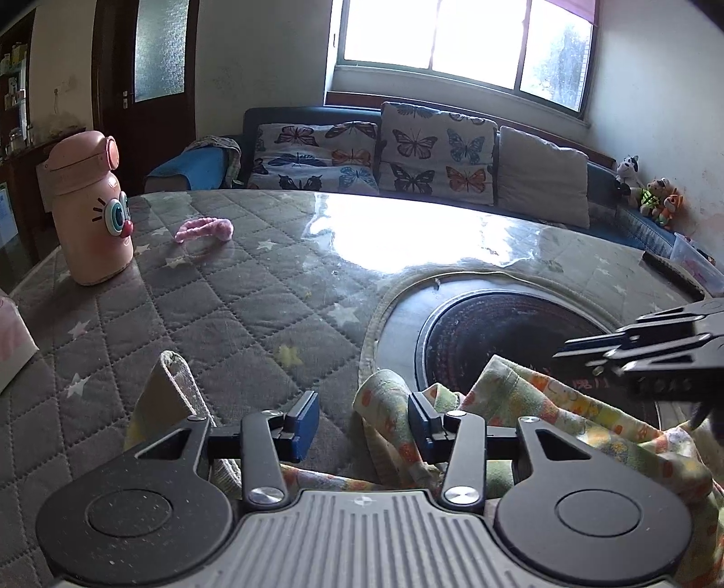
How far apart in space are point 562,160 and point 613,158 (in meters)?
0.877

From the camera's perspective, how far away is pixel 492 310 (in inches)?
11.65

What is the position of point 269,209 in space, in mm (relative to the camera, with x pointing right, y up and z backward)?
(-128, 146, -423)

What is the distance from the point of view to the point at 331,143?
4.880 feet

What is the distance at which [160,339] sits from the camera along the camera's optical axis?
0.220m

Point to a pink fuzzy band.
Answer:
(206, 229)

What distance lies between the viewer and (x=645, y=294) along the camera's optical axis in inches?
14.63

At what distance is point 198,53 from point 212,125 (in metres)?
0.491

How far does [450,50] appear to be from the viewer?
1891 mm

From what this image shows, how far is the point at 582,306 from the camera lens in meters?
0.318

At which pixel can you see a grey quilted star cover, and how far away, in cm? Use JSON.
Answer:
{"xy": [204, 308], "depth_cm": 25.4}

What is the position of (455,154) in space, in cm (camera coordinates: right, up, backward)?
(45.1, 81.8, -149.8)

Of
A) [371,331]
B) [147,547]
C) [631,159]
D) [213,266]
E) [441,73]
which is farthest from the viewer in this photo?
[441,73]

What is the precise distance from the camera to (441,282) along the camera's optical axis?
31.9cm

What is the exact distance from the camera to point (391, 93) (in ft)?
6.539

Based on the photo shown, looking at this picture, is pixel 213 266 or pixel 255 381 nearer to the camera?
pixel 255 381

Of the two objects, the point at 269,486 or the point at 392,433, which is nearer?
the point at 269,486

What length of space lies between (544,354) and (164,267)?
36.7cm

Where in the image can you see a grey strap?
[181,385]

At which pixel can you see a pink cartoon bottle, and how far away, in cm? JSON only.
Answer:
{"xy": [91, 208], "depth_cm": 22.3}

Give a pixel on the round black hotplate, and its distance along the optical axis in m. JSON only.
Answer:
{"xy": [498, 330], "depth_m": 0.274}

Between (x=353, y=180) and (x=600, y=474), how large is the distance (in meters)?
1.537

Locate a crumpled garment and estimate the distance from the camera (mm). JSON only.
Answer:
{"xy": [534, 407], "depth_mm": 166}
